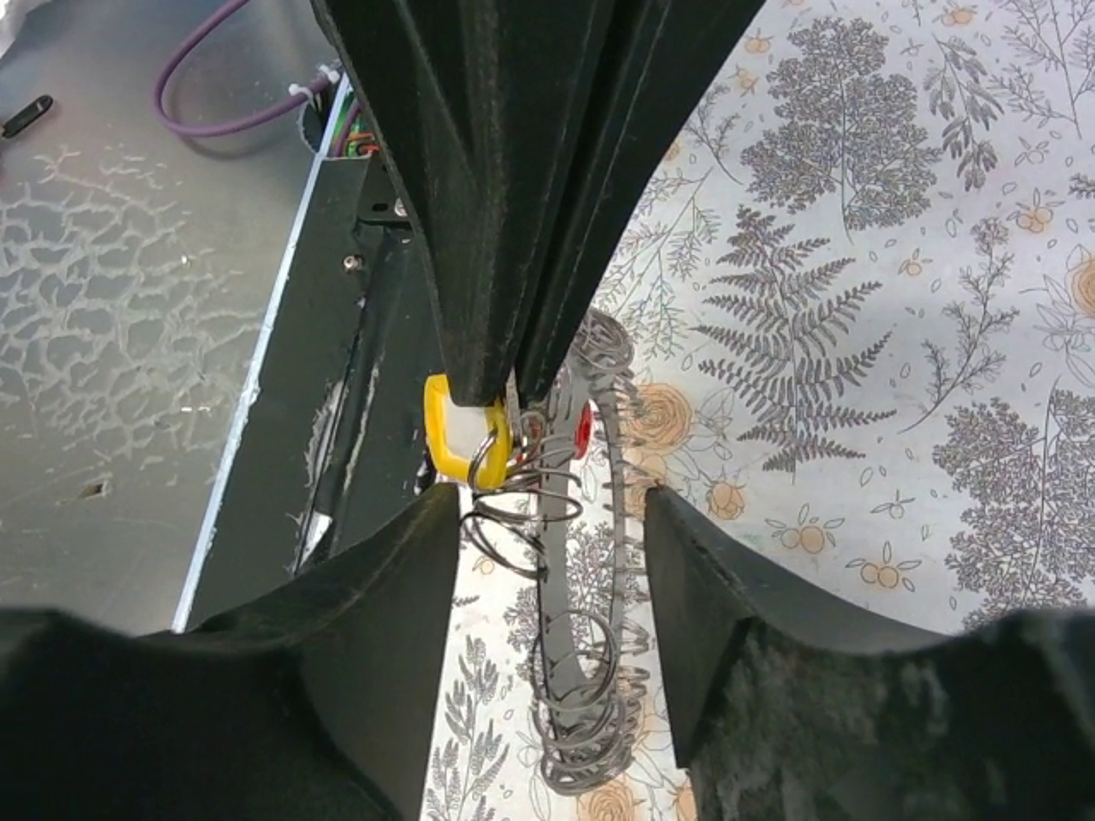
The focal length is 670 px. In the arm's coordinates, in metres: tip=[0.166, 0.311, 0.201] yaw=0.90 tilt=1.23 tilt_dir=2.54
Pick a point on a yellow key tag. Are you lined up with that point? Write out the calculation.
Yellow key tag: pixel (457, 431)
Where the gripper would land if lowered vertically: (550, 501)
Offset right in the picture ~ -0.009 m
Offset up in the picture ~ 0.005 m
Picture right, in the arm's axes = (cos(yaw), sin(yaw)) = (cos(0.90), sin(0.90)) = (0.622, 0.783)
Picture up, in the arm's axes = (-sin(yaw), cos(yaw)) = (-0.783, 0.622)
Move = offset right * picture right + offset up * picture up = -0.009 * (0.622, 0.783) + 0.005 * (-0.783, 0.622) = (-0.010, -0.004) m
Target = tip + move = (0.166, 0.311) + (-0.010, -0.004) = (0.156, 0.307) m
Distance to move = sqrt((-0.010)**2 + (-0.004)**2) = 0.011 m
Lined up (within 0.02 m)? 0.011 < 0.02, so yes
